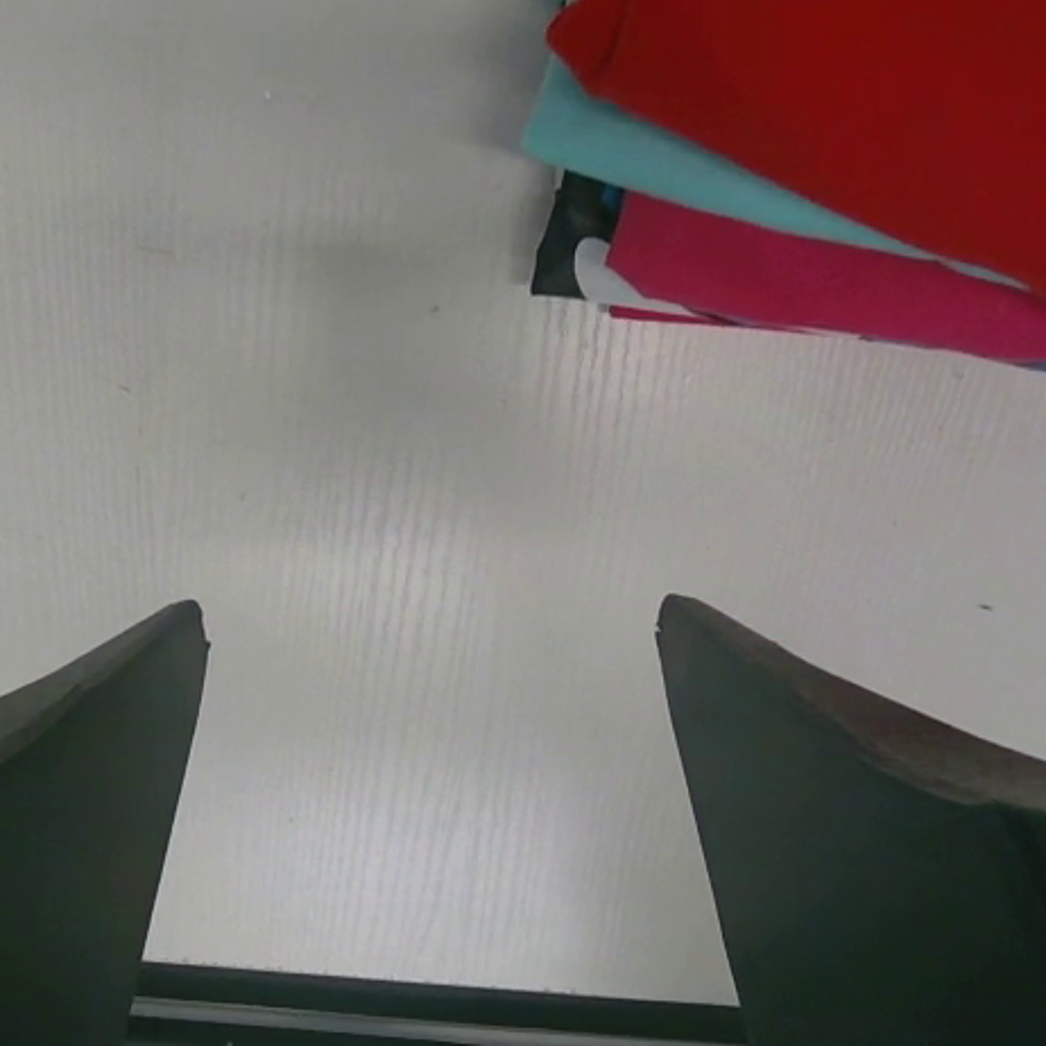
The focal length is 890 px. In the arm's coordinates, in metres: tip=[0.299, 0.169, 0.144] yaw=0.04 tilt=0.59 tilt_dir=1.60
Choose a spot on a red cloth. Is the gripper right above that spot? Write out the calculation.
Red cloth: pixel (965, 105)
Spot straight below the gripper: (429, 445)
Offset right in the image ≈ 0.104 m
Offset up in the image ≈ 0.087 m
Image right, in the arm's axes = (cos(yaw), sin(yaw)) = (cos(0.04), sin(0.04)) = (0.999, 0.040)
Image up, in the arm's axes = (-sin(yaw), cos(yaw)) = (-0.040, 0.999)
Move = offset right · image right + offset up · image up = 0.104 · (0.999, 0.040) + 0.087 · (-0.040, 0.999) = (0.100, 0.091) m
Target = tip + move = (0.299, 0.169) + (0.100, 0.091) = (0.399, 0.260) m
Length of the move = √(0.100² + 0.091²) = 0.135 m
Lined up (within 0.02 m)? 0.135 ≥ 0.02, so no
